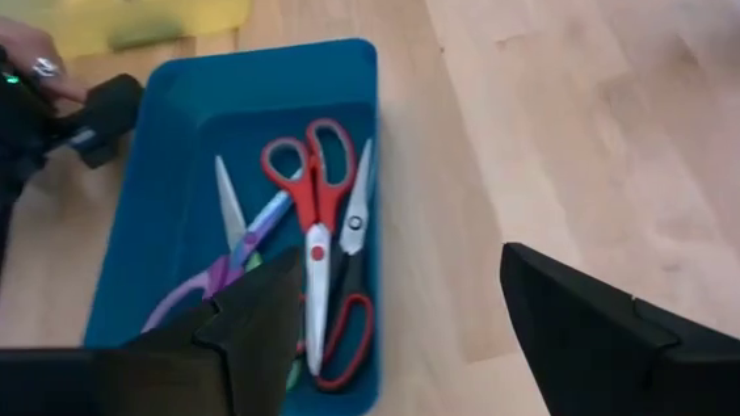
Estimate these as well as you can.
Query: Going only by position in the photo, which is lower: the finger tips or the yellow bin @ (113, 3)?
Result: In the photo, the finger tips appear lower than the yellow bin @ (113, 3).
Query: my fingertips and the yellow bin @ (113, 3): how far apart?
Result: Close to 422 millimeters.
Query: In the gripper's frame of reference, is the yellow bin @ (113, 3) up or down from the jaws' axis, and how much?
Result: Shift 78 millimeters up.
